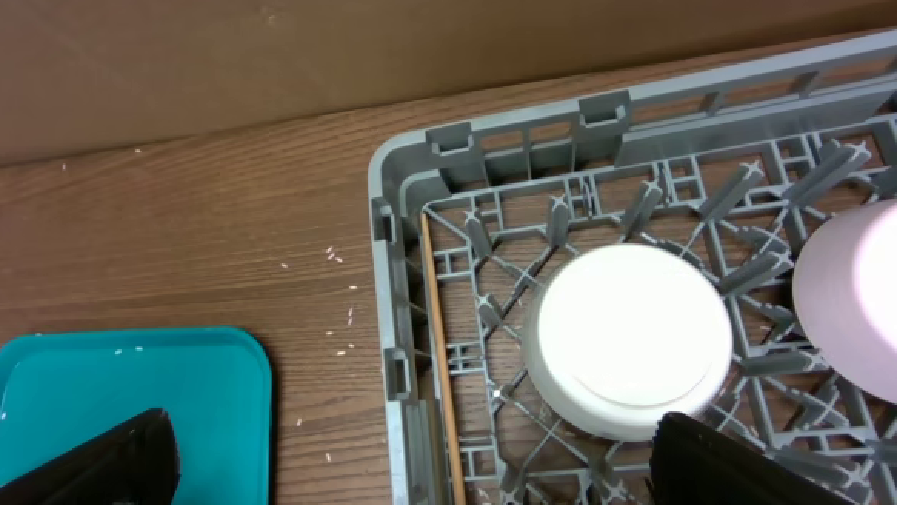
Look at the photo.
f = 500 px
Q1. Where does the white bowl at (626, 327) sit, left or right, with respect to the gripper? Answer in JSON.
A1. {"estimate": "right"}

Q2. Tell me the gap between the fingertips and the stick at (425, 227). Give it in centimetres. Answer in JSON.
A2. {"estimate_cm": 30.0}

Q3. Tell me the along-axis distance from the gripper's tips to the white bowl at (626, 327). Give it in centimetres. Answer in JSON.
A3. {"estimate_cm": 15.3}

